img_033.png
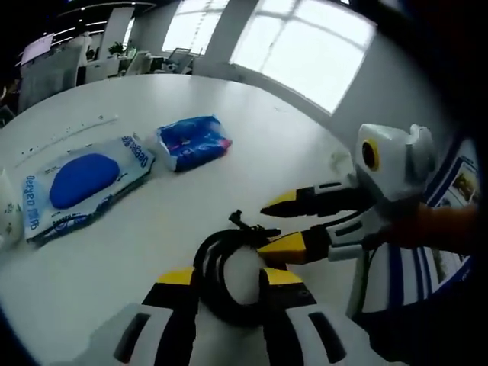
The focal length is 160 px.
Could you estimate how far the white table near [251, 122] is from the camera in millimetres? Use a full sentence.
From the viewpoint of this photo, the white table near [251, 122] is 406 mm away.
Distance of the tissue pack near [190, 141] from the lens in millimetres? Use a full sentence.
The z-distance from the camera to the tissue pack near [190, 141] is 244 mm.
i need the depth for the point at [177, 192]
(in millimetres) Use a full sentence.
The camera sees the point at [177, 192] at a depth of 193 mm.
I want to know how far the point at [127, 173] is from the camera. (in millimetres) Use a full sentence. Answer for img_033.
The point at [127, 173] sits 177 mm from the camera.
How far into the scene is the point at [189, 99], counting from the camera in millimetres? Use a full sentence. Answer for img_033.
The depth of the point at [189, 99] is 398 mm.
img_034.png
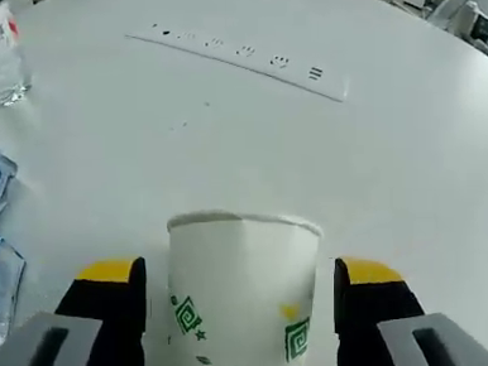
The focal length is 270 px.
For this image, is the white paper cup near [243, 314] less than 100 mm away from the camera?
Yes
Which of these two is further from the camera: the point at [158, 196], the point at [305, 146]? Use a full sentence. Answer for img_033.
For the point at [158, 196] versus the point at [305, 146], the deeper object is the point at [305, 146].
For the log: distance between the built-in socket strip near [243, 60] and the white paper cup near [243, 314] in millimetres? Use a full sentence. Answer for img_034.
Measured point to point, the built-in socket strip near [243, 60] and the white paper cup near [243, 314] are 268 mm apart.
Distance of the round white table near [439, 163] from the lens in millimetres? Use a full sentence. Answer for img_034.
The round white table near [439, 163] appears at a camera distance of 219 mm.
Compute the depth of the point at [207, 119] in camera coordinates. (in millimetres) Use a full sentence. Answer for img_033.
The distance from the camera to the point at [207, 119] comes out to 267 mm.
